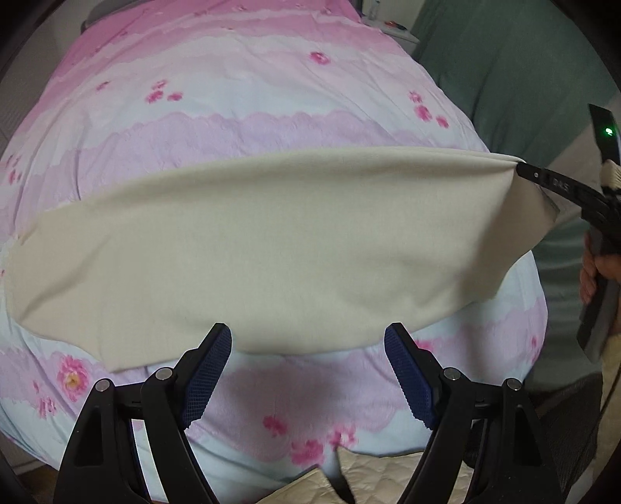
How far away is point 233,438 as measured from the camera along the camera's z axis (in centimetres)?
21.9

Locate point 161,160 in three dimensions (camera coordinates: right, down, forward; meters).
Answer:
(-0.224, -0.158, 0.292)

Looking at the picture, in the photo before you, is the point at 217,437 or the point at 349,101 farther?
the point at 349,101

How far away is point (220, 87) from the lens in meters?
0.337

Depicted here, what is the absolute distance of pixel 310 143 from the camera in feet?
1.146

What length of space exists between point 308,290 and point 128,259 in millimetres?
241

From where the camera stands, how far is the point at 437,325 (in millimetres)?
312

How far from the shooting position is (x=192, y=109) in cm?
31.2

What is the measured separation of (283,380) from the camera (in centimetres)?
26.2

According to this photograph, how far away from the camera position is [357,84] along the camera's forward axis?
0.393 metres

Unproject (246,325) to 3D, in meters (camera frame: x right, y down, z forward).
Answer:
(-0.069, 0.071, 0.262)

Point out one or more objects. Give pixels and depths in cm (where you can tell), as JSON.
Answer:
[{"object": "quilted cream mat", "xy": [380, 477]}, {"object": "pink floral duvet", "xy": [217, 128], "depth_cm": 32.3}]

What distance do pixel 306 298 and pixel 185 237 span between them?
0.164 meters

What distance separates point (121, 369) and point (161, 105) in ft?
1.408

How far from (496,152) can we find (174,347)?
1594 mm

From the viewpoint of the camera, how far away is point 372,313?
0.281m

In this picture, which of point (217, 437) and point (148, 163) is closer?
point (217, 437)

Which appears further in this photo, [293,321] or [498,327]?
[498,327]
